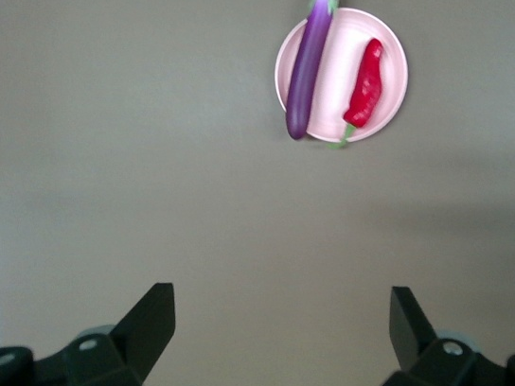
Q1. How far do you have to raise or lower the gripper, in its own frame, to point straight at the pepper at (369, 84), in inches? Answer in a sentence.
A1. The gripper's vertical error to the pepper at (369, 84), expressed in its own frame, is 6.0 inches up.

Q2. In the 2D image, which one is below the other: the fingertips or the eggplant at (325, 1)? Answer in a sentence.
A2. The fingertips appear below the eggplant at (325, 1) in the 2D image.

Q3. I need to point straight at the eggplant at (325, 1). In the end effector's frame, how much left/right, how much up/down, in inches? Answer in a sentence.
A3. The gripper should go 1.4 inches right and 10.3 inches up.

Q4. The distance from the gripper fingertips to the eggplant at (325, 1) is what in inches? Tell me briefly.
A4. Roughly 17.7 inches.

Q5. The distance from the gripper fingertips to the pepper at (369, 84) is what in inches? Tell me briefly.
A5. Roughly 16.8 inches.

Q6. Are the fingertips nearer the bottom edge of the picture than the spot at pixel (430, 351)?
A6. No.

